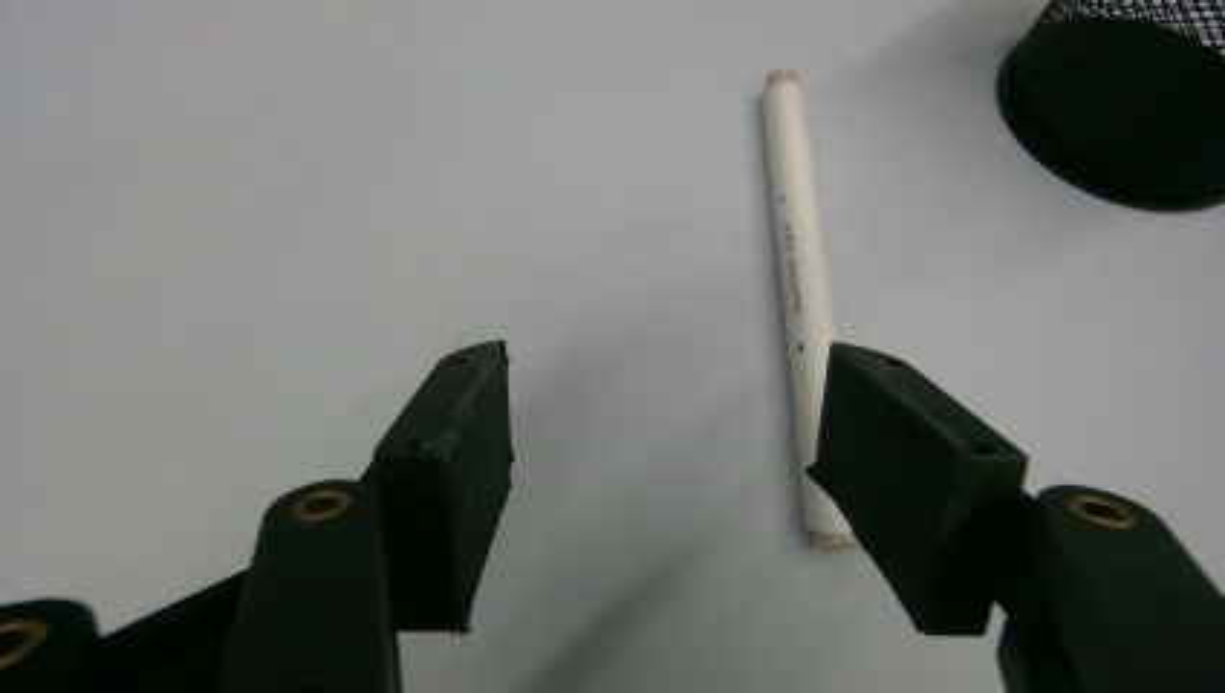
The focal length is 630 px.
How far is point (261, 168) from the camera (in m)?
0.198
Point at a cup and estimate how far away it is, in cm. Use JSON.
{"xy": [1122, 99], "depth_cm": 20.4}
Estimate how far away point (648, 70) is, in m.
0.218
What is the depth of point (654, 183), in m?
0.196
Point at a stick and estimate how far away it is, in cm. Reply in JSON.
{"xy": [801, 272], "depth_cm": 17.1}
